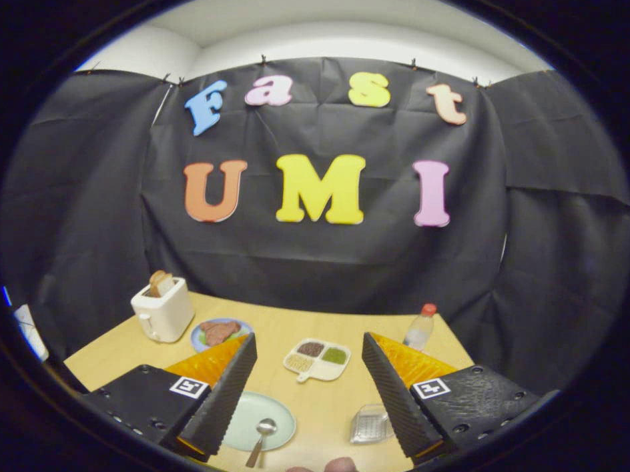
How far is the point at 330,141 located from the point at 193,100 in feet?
2.57

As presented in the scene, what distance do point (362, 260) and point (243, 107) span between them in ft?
3.06

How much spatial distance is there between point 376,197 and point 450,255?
1.446 feet

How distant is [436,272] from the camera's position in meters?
0.82

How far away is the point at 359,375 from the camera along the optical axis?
41.1cm

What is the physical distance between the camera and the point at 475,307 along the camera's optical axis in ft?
2.63

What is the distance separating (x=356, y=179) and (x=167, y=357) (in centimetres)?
94.0

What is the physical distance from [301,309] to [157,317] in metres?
0.59

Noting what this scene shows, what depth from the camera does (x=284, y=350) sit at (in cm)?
52.0

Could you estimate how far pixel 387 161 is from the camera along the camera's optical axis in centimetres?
78.0

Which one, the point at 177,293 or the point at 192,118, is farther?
the point at 192,118

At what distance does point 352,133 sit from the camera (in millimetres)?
770

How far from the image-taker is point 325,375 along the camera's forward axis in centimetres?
40.6

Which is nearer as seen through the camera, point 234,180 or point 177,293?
point 177,293

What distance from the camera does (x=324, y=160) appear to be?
2.585 ft

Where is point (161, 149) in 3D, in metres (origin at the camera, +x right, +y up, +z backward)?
(-0.750, 0.492, -0.761)

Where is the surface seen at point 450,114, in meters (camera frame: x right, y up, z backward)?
(0.658, 0.689, -0.716)

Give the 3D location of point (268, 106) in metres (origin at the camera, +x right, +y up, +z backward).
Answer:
(-0.205, 0.651, -0.757)

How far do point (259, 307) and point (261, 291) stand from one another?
99 mm

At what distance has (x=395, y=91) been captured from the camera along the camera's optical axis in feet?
2.39
